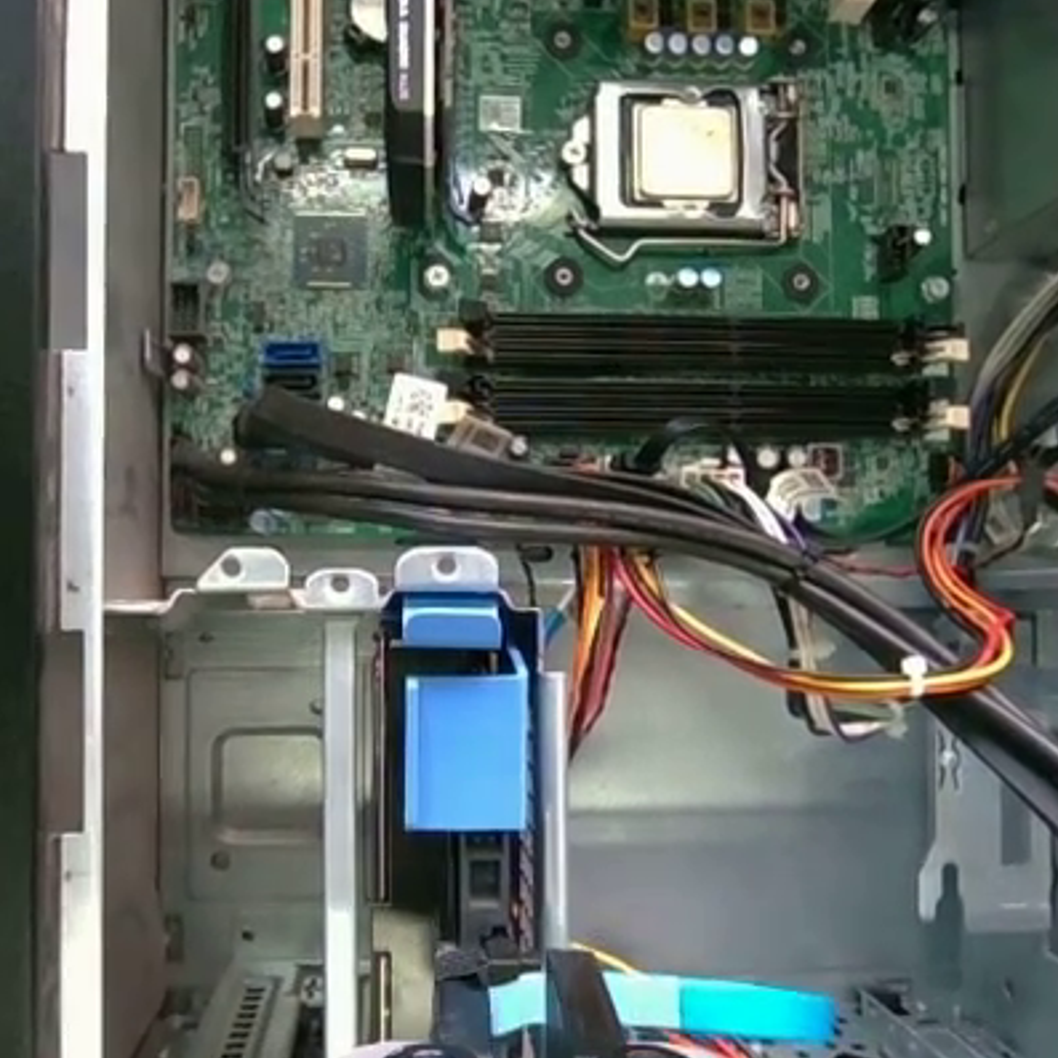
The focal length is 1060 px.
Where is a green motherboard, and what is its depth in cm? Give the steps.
Pixel: (286, 243)
Endpoints: (169, 187), (952, 187)
Apparent size = 952 - 169 = 783 px
Physical size: about 24.6 cm
Depth = focal length * physical size / apparent size = 1060 * 24.6 / 783 = 33.3 cm
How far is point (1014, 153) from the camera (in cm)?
31.5
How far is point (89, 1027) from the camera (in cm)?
16.4
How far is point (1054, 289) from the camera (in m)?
0.32
